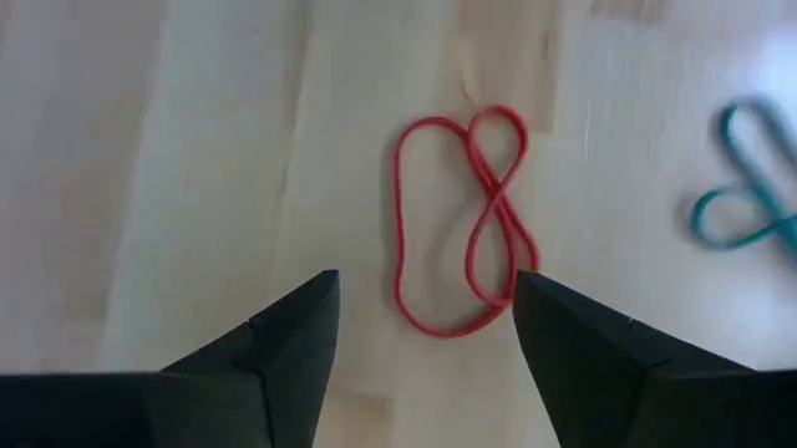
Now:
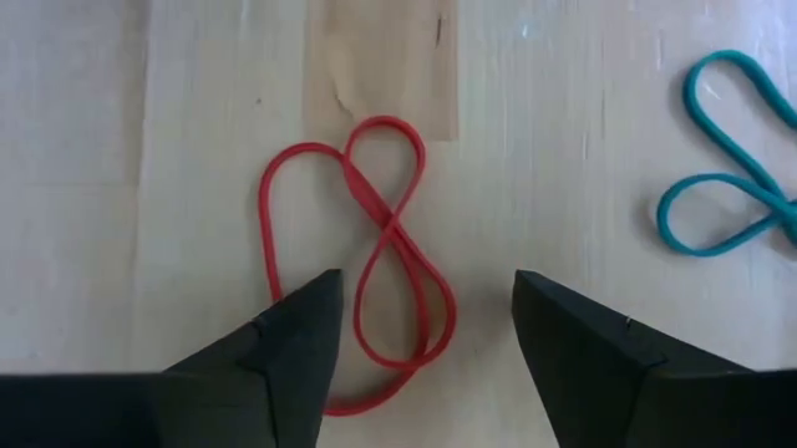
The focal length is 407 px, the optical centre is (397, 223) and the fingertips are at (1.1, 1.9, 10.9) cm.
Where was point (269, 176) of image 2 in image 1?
[403, 138]
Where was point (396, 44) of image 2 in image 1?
[512, 51]
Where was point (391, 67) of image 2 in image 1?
[507, 69]
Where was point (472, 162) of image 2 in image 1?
[561, 153]
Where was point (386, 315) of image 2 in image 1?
[486, 263]
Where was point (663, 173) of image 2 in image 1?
[699, 184]
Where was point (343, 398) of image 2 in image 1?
[448, 323]
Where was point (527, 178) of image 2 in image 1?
[599, 173]
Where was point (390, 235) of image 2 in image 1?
[497, 202]
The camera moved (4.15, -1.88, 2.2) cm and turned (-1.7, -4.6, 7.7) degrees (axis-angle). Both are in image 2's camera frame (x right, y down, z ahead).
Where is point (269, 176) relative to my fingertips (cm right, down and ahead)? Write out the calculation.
Same point in image 1: (403, 138)
Lens distortion: small
With the camera's turn undone = (403, 138) rotated by (1.7, 4.6, -7.7) degrees = (423, 123)
Shift in x = 423 − 269 = 154 px
Pixels from centre = 423 − 397 = 26 px
Depth = (focal length × move right − pixels from centre × move ahead) / shift = (407 × 4.15 − 26 × 2.2) / 154 = (1689.05 − 57.2) / 154 = 1631.85 / 154 = 10.6 cm
Right of the camera = (x − centre x) × depth / focal length = (269 − 397) × 10.6 / 407 = -3.3 cm
Down from the camera = (y − centre y) × depth / focal length = (176 − 223) × 10.6 / 407 = -1.2 cm
Offset = (right, down, depth) − fingertips = (-3.3, -1.2, 10.6) − (1.1, 1.9, 10.9) = (-4.4, -3.1, -0.3) cm
Between the fingers? no
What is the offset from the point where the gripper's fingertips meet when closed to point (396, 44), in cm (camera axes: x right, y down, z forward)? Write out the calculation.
Same point in image 1: (512, 51)
Lens distortion: small
With the camera's turn undone = (512, 51) rotated by (1.7, 4.6, -7.7) degrees = (524, 15)
Shift in x = 524 − 396 = 128 px
Pixels from centre = 524 − 397 = 127 px
Depth = (focal length × move right − pixels from centre × move ahead) / shift = (407 × 4.15 − 127 × 2.2) / 128 = (1689.05 − 279.4) / 128 = 1409.65 / 128 = 11.0 cm
Right of the camera = (x − centre x) × depth / focal length = (396 − 397) × 11.0 / 407 = 0.0 cm
Down from the camera = (y − centre y) × depth / focal length = (44 − 223) × 11.0 / 407 = -4.8 cm
Offset = (right, down, depth) − fingertips = (0.0, -4.8, 11.0) − (1.1, 1.9, 10.9) = (-1.1, -6.7, 0.1) cm
Between the fingers? no
